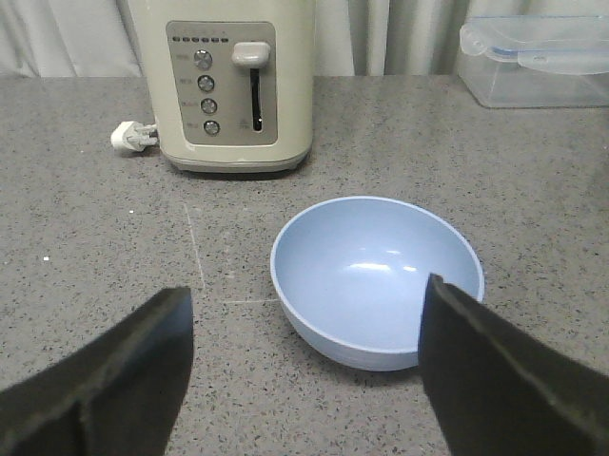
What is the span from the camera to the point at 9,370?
297 mm

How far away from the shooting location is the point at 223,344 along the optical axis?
12.35 inches

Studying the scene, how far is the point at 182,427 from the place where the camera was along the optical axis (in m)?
0.27

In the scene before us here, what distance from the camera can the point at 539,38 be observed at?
1.844 feet

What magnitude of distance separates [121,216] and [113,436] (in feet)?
1.21

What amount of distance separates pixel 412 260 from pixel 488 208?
12.4cm

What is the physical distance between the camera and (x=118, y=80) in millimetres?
636

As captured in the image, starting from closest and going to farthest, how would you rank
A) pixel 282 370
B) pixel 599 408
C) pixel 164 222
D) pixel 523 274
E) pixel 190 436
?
pixel 599 408, pixel 190 436, pixel 282 370, pixel 523 274, pixel 164 222

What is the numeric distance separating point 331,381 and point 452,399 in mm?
211

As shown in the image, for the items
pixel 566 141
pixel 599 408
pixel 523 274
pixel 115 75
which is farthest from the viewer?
pixel 115 75

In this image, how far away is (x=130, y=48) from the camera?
2.040 ft

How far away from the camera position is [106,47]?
2.031ft

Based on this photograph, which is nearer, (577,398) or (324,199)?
(577,398)

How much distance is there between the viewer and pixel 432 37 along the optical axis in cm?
63.9

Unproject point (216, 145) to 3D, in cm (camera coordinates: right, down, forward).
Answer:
(-8.1, -5.6, 42.4)

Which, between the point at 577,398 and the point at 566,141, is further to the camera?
the point at 566,141

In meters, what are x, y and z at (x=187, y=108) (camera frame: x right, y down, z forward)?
(-0.101, -0.084, 0.402)

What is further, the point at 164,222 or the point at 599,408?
the point at 164,222

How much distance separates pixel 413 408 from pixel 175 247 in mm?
219

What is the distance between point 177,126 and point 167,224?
0.09 m

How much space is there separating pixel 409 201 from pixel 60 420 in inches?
15.60

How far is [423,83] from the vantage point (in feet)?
2.10

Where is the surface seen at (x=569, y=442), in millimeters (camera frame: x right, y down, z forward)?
(36, 32, 63)
